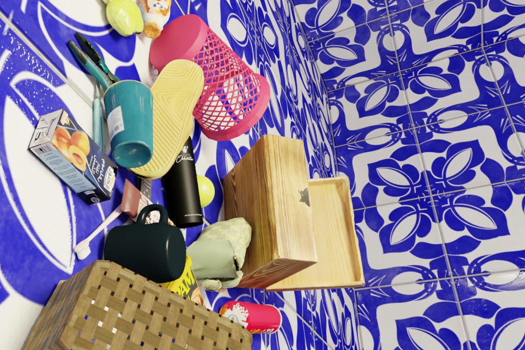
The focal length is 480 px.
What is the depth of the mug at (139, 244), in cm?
69.9
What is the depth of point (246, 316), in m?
1.04
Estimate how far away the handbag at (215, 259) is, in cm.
94.3
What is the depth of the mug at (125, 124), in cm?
72.1
